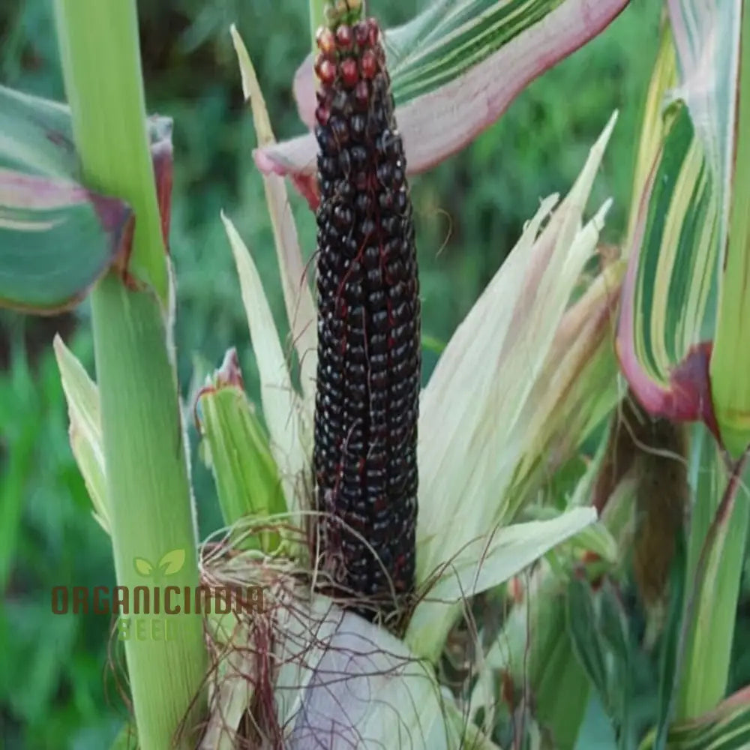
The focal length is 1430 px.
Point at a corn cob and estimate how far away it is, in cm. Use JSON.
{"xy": [363, 327], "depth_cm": 41.8}
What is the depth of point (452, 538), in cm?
48.9
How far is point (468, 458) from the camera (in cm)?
49.3
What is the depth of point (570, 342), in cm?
50.7
